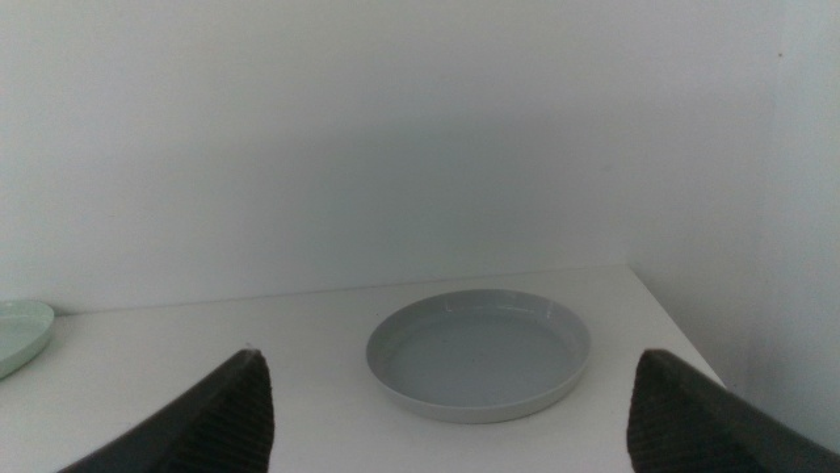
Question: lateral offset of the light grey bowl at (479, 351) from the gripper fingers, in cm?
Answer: Right: 4.6 centimetres.

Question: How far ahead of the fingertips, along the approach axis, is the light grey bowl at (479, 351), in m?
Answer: Approx. 0.347 metres.

